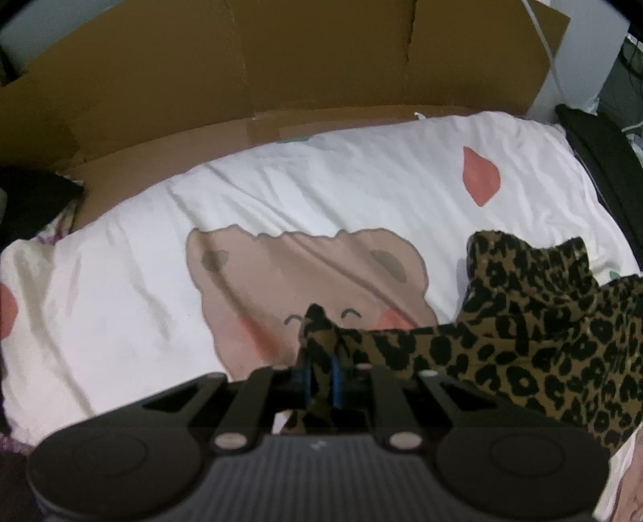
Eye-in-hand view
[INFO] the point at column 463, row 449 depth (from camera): 5.2 cm.
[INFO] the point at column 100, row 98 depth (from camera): 27.6 cm.
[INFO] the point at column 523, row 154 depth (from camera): 30.3 cm.
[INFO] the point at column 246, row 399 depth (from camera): 7.8 cm.
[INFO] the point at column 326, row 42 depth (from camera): 26.9 cm.
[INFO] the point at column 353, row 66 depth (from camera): 30.0 cm.
